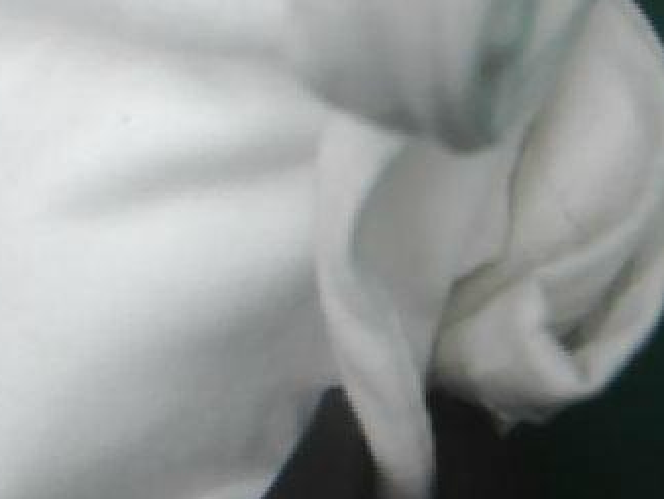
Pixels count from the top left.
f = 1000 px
Prompt: distance the point at <567, 190> and the point at <100, 442>
Use inches. Roughly is fine.
Response: 2 in.

Prompt: I want to know how far the point at <100, 442> is from the camera. Use inches. Roughly is fine.
Response: 5 in.

Prompt: How far back from the lens is the point at <567, 190> in inches? Roughly is fine.
Response: 4 in.

Prompt: Of the two, the point at <17, 280> and the point at <436, 475>, which is closest to the camera?
Response: The point at <436, 475>.

Prompt: Distance, the point at <19, 328> to the point at <436, 475> in inches? Roughly is fine.
Response: 2 in.

